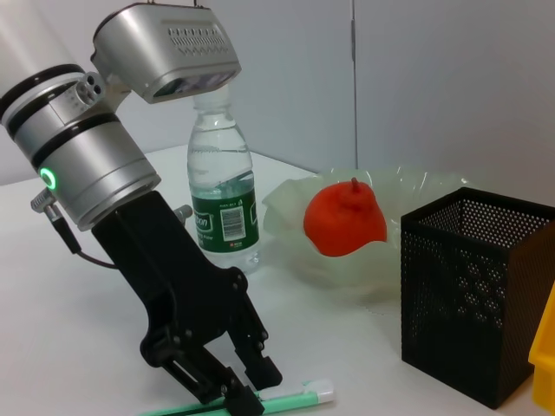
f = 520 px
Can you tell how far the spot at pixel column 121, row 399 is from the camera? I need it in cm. 35.9 cm.
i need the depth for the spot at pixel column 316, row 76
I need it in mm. 716 mm.
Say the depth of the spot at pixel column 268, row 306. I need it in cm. 45.4 cm.
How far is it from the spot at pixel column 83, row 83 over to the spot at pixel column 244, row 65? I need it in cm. 59.5 cm.
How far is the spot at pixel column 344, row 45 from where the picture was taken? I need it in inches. 25.7 in.
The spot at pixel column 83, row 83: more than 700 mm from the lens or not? No.
